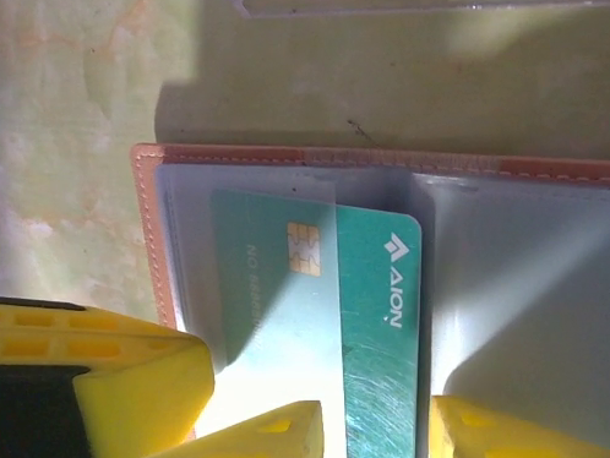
Estimate the sideways and vertical offset of the card holder near 584,307 from the gripper's line of sight.
(A) 3.6 cm right, 2.6 cm up
(B) 3.6 cm left, 2.6 cm down
(C) 3.6 cm left, 2.6 cm up
(D) 3.6 cm right, 2.6 cm down
A
